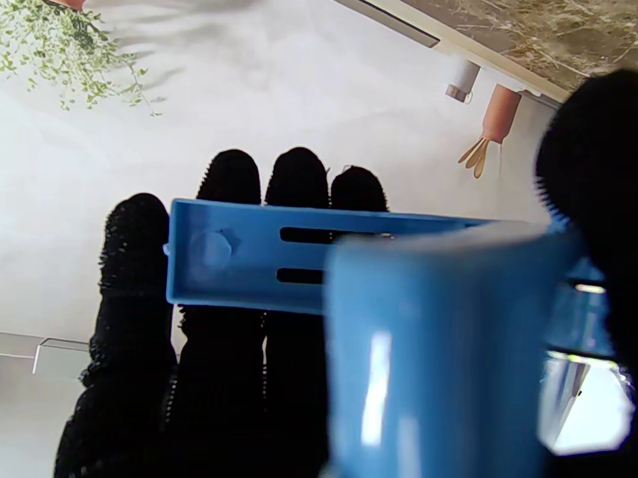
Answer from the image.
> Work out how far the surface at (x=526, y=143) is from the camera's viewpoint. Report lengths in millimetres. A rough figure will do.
740 millimeters
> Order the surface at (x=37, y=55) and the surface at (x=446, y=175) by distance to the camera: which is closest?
the surface at (x=37, y=55)
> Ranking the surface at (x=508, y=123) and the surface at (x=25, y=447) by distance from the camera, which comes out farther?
the surface at (x=508, y=123)
